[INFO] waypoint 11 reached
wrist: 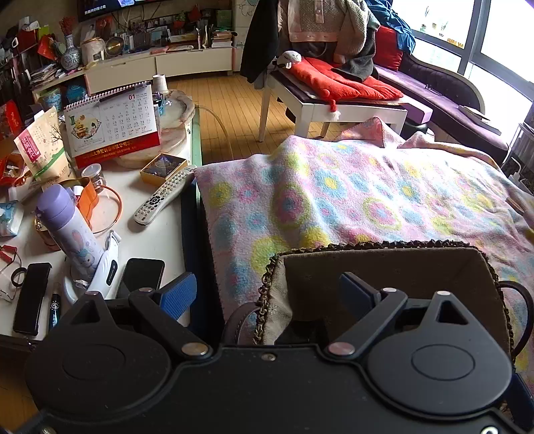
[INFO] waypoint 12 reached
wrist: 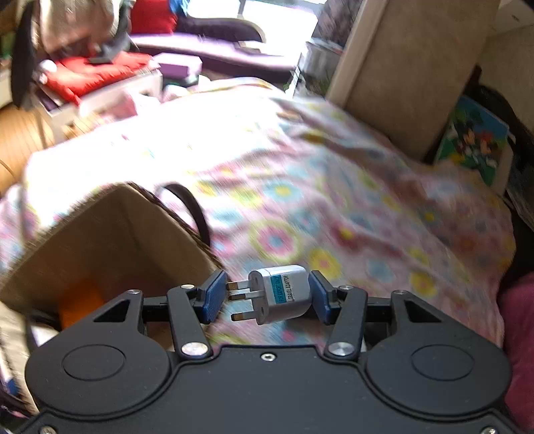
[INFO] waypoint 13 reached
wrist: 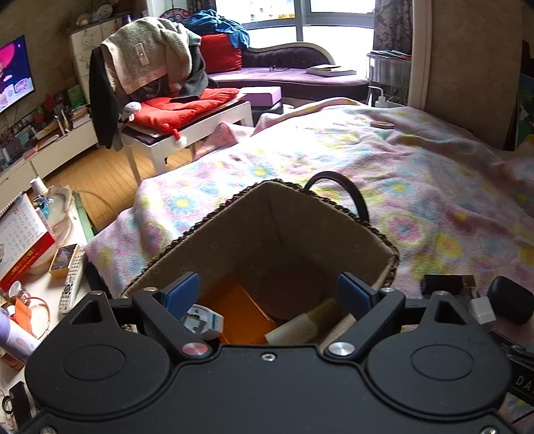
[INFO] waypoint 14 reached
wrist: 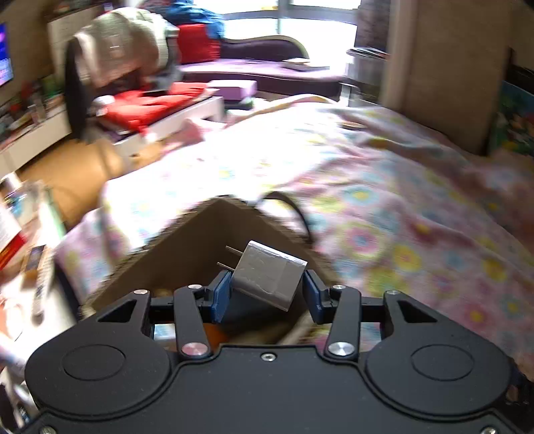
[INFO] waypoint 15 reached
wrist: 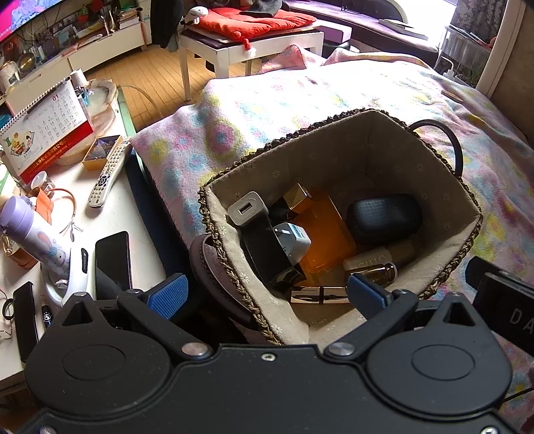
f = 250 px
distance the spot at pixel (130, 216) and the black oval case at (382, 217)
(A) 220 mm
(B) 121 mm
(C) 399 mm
(C)
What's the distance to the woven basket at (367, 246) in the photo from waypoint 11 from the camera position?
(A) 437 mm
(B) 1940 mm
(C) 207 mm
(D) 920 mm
(C)
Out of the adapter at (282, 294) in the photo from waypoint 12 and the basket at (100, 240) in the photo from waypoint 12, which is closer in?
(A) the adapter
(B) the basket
(A)
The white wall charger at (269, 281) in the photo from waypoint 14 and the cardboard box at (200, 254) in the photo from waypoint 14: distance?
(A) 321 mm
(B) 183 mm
(B)
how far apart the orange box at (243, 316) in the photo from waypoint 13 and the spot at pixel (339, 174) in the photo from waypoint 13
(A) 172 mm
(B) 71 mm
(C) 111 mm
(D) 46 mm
(A)
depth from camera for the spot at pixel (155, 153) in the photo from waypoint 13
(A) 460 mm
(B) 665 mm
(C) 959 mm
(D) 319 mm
(B)
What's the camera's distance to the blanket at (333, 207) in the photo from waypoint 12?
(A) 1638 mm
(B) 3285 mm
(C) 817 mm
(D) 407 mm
(D)
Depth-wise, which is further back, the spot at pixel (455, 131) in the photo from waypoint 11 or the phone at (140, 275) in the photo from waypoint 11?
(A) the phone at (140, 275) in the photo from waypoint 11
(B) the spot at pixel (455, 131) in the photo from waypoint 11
(B)
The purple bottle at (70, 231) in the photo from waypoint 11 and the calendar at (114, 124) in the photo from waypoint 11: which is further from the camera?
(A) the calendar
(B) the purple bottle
(A)
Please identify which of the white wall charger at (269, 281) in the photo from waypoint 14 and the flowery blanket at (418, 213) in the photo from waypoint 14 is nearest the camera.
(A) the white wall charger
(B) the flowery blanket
(A)
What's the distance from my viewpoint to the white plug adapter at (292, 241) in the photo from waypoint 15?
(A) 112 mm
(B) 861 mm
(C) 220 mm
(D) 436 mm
(C)
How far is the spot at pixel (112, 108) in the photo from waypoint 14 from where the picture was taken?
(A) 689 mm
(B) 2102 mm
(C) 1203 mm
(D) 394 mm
(A)
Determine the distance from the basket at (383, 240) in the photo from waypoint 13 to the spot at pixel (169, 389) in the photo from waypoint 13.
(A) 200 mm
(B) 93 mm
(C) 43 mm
(A)
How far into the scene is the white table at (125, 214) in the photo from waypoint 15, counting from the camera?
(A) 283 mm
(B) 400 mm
(B)
